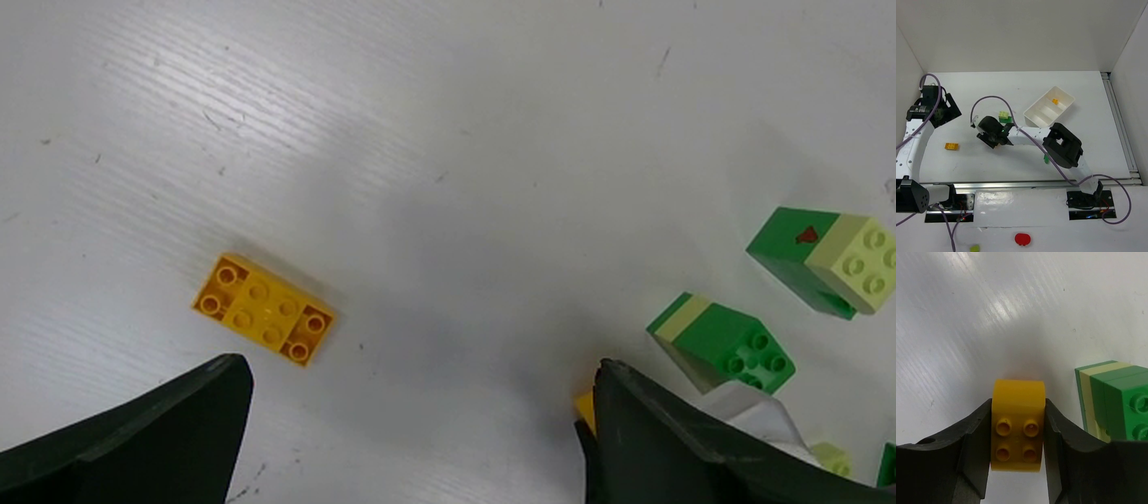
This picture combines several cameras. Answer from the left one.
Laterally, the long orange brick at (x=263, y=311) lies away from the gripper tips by 80 millimetres to the left.
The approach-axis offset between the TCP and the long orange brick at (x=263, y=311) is 110 millimetres.
